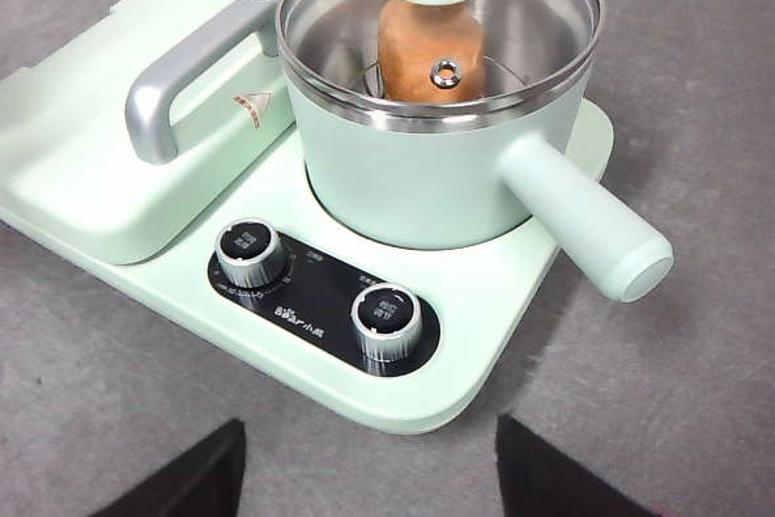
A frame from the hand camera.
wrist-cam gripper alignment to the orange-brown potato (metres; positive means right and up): 0.028, 0.081
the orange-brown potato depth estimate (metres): 0.288
